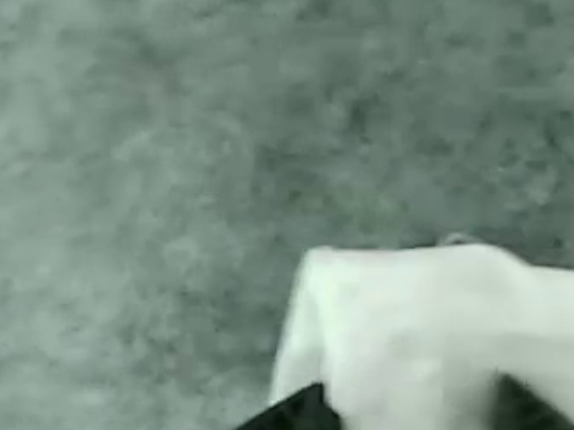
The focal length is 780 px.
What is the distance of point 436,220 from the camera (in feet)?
0.385

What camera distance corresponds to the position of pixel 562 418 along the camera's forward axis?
0.108m

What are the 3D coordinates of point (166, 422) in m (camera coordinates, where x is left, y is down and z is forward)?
(0.020, 0.034, 0.129)

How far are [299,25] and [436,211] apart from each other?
34 mm

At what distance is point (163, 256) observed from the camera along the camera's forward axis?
12.5 cm

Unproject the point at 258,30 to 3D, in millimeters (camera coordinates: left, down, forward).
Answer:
(4, -27, 118)

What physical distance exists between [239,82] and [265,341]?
40 millimetres

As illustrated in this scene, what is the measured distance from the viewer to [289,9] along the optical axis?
117 millimetres

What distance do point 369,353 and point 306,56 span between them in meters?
0.045

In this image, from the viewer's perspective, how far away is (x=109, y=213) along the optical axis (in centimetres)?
12.5

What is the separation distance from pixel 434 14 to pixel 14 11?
6.1 centimetres

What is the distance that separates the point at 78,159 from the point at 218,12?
1.21 inches

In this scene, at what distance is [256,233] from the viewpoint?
0.400 ft

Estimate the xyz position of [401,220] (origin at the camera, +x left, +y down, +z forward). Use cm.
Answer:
(-1.7, 0.1, 11.8)

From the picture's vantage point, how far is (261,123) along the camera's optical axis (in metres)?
0.120

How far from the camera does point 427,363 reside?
4.49 inches

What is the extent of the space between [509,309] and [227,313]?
4.4 cm

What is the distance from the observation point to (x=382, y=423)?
0.117 meters
